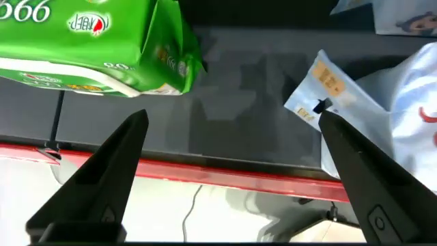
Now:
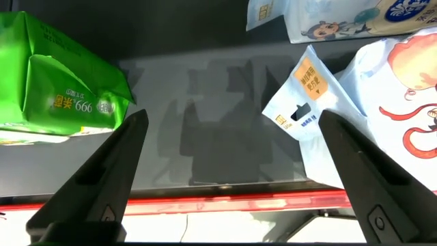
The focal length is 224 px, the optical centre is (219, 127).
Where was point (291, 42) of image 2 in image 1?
[377, 32]
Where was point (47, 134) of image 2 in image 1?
[128, 85]
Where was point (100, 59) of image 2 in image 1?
[185, 19]
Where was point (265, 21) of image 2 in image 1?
[353, 6]
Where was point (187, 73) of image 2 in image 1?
[262, 49]
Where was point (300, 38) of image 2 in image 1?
[391, 29]
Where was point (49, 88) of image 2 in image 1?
[159, 37]
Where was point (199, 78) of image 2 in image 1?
[274, 55]
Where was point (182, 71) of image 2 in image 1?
[258, 46]
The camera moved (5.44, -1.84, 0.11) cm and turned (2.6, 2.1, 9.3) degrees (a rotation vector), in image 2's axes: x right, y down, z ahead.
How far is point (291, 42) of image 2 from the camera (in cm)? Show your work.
Match in image 1: (377, 32)
Lens distortion: small
Without the rotation = (377, 32) rotated by (-2.6, -2.1, -9.3) degrees = (346, 23)
Disparity in x = 346 - 291 = 55 px
Pixels from centre = 346 - 219 = 127 px
Depth = (focal length * move right - pixels from centre * move ahead) / disparity = (224 * 5.44 - 127 * 0.11) / 55 = (1218.56 - 13.97) / 55 = 1204.59 / 55 = 21.9 cm
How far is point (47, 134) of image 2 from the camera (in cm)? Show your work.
Match in image 1: (128, 85)
Lens distortion: small
Without the rotation = (128, 85) rotated by (-2.6, -2.1, -9.3) degrees = (114, 111)
Disparity in x = 114 - 47 = 67 px
Pixels from centre = 114 - 219 = -105 px
Depth = (focal length * move right - pixels from centre * move ahead) / disparity = (224 * 5.44 - (-105) * 0.11) / 67 = (1218.56 - (-11.55)) / 67 = 1230.11 / 67 = 18.4 cm
